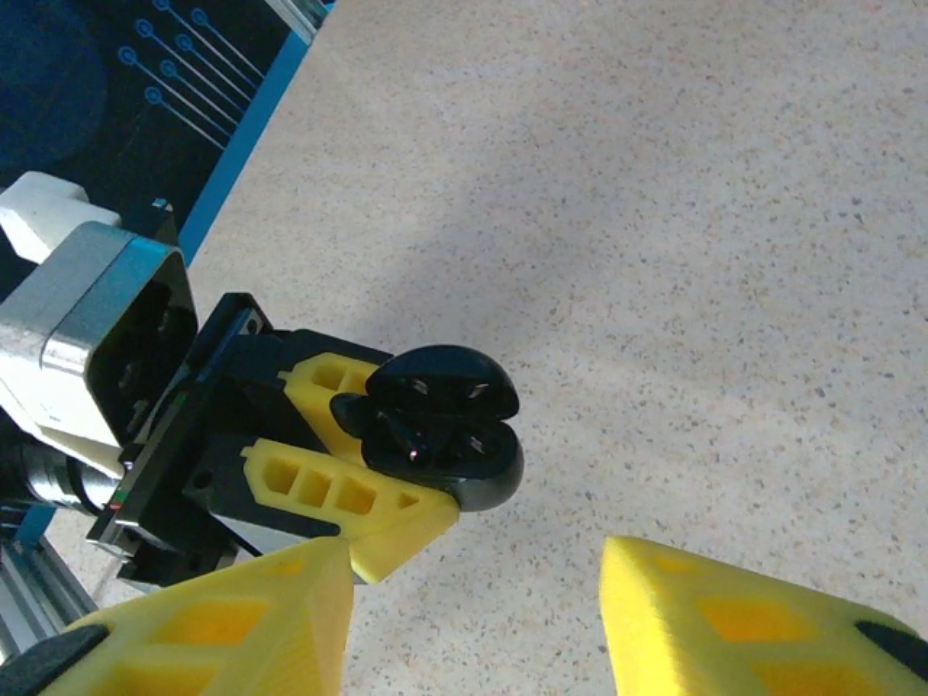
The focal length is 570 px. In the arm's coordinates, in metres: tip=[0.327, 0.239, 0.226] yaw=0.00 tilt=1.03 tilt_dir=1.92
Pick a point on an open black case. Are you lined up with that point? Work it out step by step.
Open black case: at (442, 400)
Spot straight below the gripper: (705, 613)
Offset right in the image ≈ -0.037 m
Offset up in the image ≈ 0.053 m
Image right, in the arm's axes = (cos(yaw), sin(yaw)) = (cos(0.00), sin(0.00)) = (1.000, 0.000)
Image up, in the arm's axes = (-sin(yaw), cos(yaw)) = (0.000, 1.000)
Move = offset right × image right + offset up × image up = -0.037 × (1.000, 0.000) + 0.053 × (0.000, 1.000) = (-0.037, 0.053) m
New position = tip + move = (0.327, 0.239) + (-0.037, 0.053) = (0.290, 0.292) m
Distance to move = √((-0.037)² + 0.053²) = 0.065 m
Lined up (within 0.02 m)? 0.065 ≥ 0.02, so no
